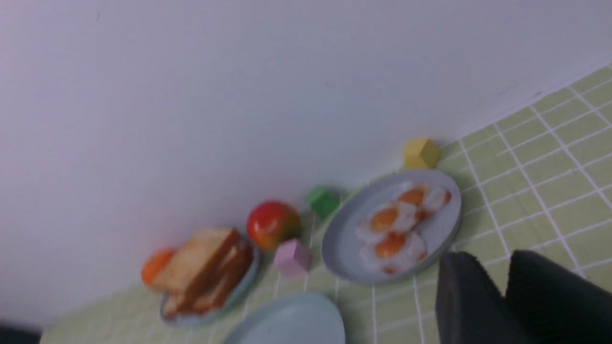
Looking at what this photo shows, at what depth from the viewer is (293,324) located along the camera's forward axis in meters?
0.508

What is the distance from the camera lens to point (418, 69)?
0.555 metres

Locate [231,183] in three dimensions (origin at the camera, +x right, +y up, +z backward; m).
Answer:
(-0.131, -0.006, -0.681)

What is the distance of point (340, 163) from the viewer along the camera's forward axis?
2.122 ft

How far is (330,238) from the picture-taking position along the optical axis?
57.4 cm

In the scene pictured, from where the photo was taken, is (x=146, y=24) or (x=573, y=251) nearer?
(x=573, y=251)

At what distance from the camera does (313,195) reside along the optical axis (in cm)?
64.2

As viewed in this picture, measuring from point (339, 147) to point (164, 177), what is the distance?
0.911 ft

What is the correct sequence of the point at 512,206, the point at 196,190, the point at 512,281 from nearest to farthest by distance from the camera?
the point at 512,281 → the point at 512,206 → the point at 196,190

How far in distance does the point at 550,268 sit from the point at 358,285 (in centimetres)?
41.0

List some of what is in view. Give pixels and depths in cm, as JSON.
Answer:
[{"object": "egg plate", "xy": [334, 249], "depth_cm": 56.1}]

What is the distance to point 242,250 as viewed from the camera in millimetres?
637

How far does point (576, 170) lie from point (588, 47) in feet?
0.641

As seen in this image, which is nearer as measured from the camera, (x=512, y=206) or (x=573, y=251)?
(x=573, y=251)

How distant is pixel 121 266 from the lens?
810mm

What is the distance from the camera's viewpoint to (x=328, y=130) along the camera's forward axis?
0.616 m

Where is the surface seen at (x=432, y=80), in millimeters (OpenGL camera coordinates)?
(152, 129, -563)

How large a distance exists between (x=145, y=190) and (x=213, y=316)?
23.8 cm
